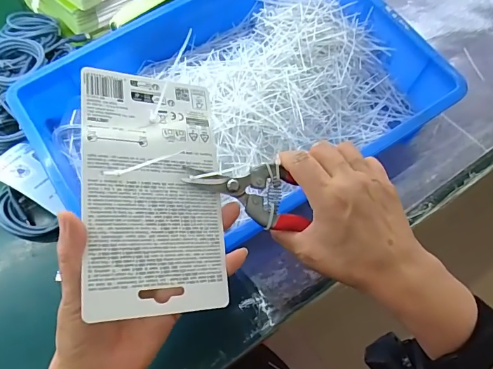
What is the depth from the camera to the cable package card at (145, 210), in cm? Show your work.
Edges: (138, 75), (155, 316)
True size across the view ≈ 17.4 cm
Size in pixels = √((155 - 138)² + (316 - 75)²) = 242 px
Focal length ≈ 390 px
Depth = focal length · true size / size in pixels = 390 · 17.4 / 242 = 28.0 cm
